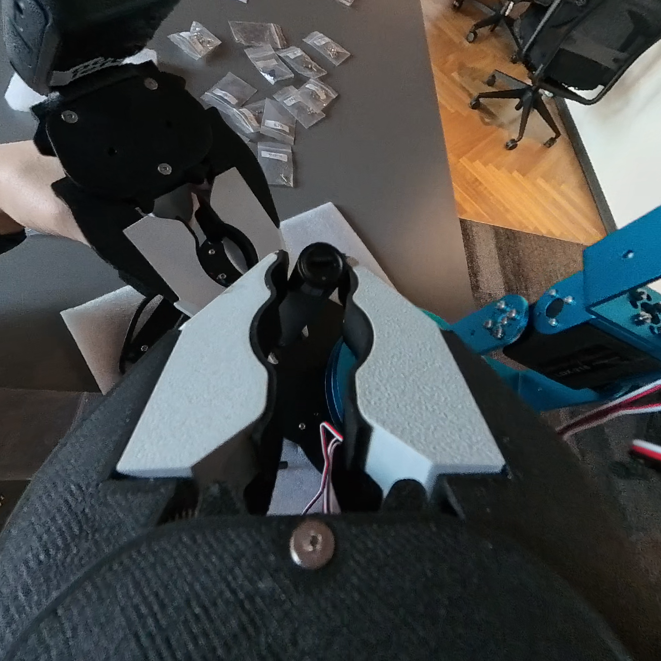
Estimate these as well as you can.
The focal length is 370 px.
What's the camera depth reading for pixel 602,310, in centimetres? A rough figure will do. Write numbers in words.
twelve centimetres
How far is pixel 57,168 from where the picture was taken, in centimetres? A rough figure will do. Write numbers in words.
eighteen centimetres
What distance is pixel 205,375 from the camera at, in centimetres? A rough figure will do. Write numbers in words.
eight centimetres
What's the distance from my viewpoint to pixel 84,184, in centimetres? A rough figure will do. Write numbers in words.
fifteen centimetres
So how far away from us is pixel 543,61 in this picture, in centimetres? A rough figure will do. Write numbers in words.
one hundred ninety-two centimetres
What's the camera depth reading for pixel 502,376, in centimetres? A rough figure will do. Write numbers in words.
twenty-two centimetres
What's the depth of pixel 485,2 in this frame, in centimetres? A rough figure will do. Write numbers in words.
two hundred ninety-three centimetres
